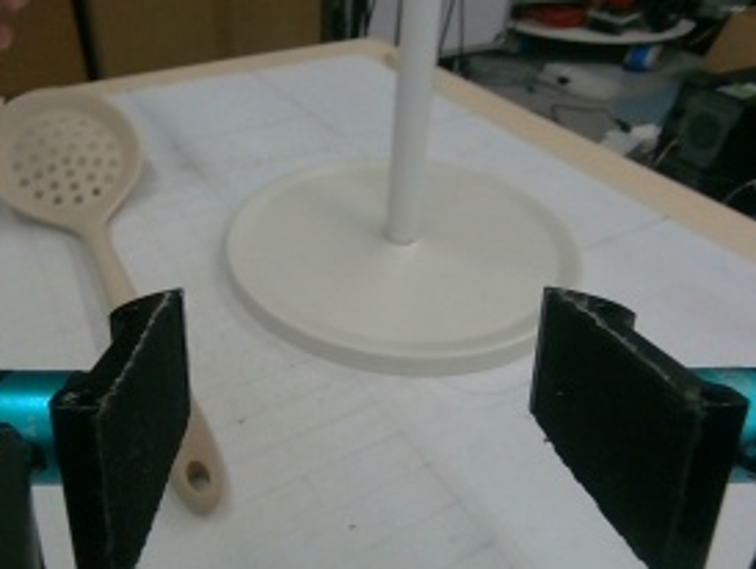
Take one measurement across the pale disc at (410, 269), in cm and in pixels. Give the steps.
Actual size ≈ 19.5 cm
Edge pixels: (230, 269), (578, 269)
Size in pixels = 578 - 230 = 348 px
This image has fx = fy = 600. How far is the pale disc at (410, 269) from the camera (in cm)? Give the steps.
Distance from the camera = focal length · actual size / size in pixels = 600 · 19.5 / 348 = 33.6 cm
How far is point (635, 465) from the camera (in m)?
0.075
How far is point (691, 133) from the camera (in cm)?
162.2
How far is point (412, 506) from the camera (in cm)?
23.4
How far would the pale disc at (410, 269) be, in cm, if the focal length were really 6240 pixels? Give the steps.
Distance from the camera = focal length · actual size / size in pixels = 6240 · 19.5 / 348 = 349.7 cm
